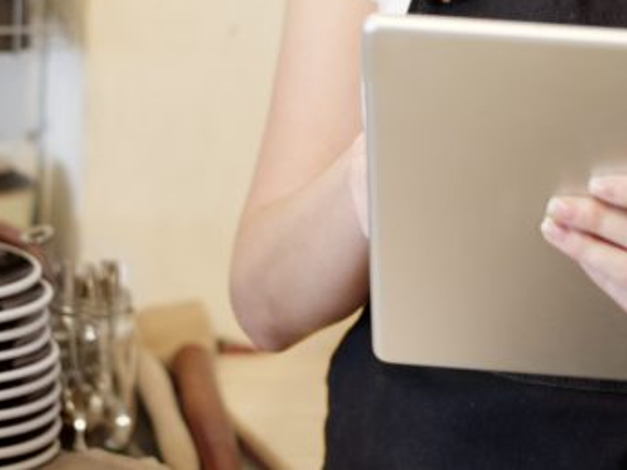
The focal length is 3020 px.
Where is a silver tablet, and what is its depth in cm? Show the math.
Location: (502, 179)
Edge pixels: (460, 367), (565, 26)
Apparent size = √((565 - 460)² + (367 - 26)²) = 357 px
Real size ≈ 17.2 cm
Depth = focal length × real size / apparent size = 3020 × 17.2 / 357 = 145.5 cm
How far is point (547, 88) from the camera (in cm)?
143.0
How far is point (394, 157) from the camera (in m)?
1.470
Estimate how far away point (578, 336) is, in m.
1.525
